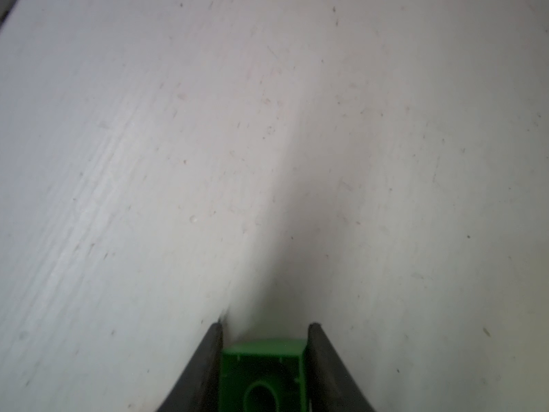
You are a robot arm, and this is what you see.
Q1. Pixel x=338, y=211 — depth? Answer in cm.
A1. 12.3 centimeters

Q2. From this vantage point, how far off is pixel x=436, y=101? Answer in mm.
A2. 151 millimeters

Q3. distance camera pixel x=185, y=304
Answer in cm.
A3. 9.6 centimeters

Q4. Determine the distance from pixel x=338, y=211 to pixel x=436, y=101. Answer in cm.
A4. 9.9 centimeters

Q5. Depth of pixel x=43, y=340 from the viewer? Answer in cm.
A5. 8.1 centimeters

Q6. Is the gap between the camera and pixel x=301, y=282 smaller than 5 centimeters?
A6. No

